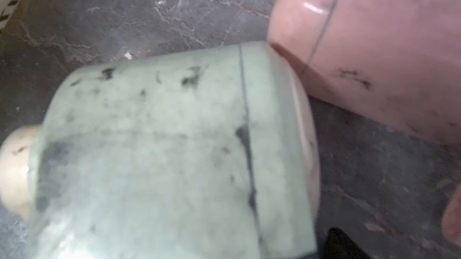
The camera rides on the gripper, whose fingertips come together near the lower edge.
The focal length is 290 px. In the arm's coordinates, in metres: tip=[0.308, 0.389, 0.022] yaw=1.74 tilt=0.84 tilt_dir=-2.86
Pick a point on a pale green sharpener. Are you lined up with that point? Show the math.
Pale green sharpener: at (162, 172)
Where the gripper would land, going straight down: (213, 256)
Gap right in the image ~ -0.005 m
Gap up in the image ~ 0.020 m
Image right, in the arm's axes = (cos(yaw), sin(yaw)) = (cos(1.74), sin(1.74)) = (-0.168, 0.986)
Image up, in the arm's axes = (-sin(yaw), cos(yaw)) = (-0.986, -0.168)
Move = gap right * image right + gap up * image up = -0.005 * (-0.168, 0.986) + 0.020 * (-0.986, -0.168) = (-0.019, -0.008) m
Target = tip + move = (0.308, 0.389) + (-0.019, -0.008) = (0.289, 0.381) m
Distance to move = sqrt((-0.019)**2 + (-0.008)**2) = 0.021 m
Lined up (within 0.02 m)? 0.021 >= 0.02, so no
